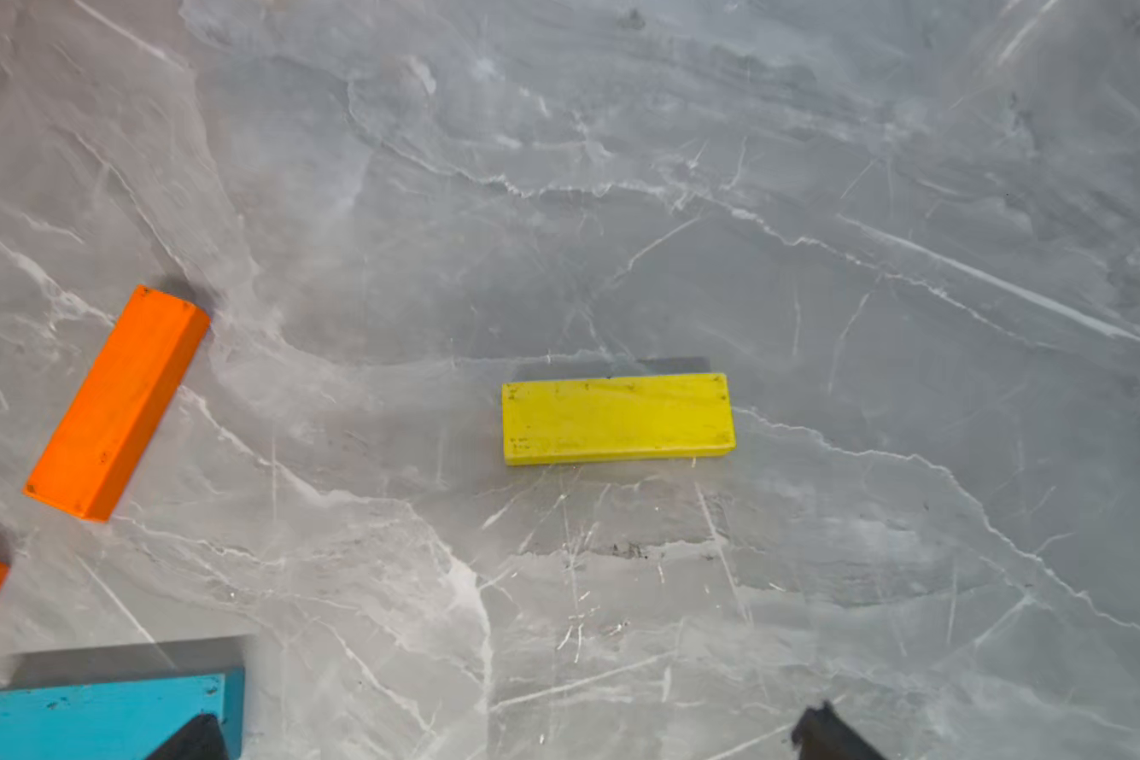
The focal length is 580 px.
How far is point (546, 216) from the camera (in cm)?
26.8
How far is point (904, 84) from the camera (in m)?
0.286
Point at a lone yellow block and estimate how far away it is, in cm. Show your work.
Position in the image: (618, 415)
Opposite edges: (503, 424), (730, 413)
Apparent size = sqrt((730 - 503)**2 + (424 - 413)**2) = 227 px
True size ~ 8.9 cm
Distance = focal length * true size / apparent size = 580 * 8.9 / 227 = 22.7 cm
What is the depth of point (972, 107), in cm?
28.2
